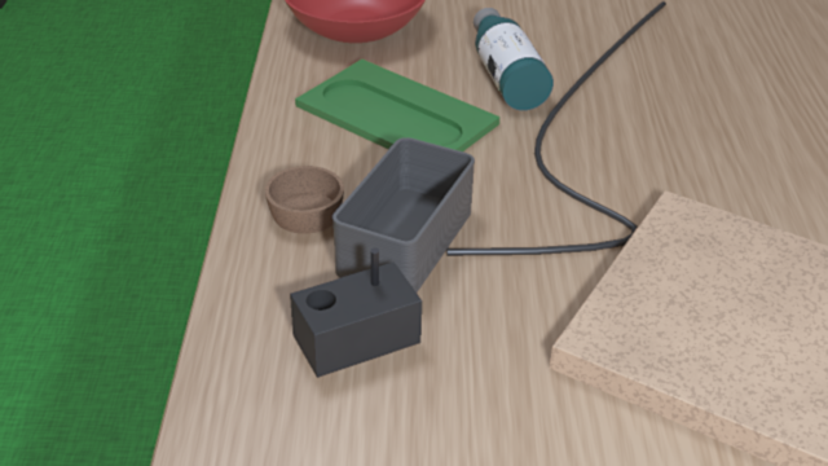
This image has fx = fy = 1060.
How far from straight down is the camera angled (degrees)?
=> 51
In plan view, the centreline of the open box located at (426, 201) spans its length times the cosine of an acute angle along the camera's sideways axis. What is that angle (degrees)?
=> 65
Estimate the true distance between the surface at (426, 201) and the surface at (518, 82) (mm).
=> 176
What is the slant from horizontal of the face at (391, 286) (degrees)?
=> 0
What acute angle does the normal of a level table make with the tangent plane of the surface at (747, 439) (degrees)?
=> 0
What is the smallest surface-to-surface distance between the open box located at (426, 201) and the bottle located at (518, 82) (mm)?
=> 152
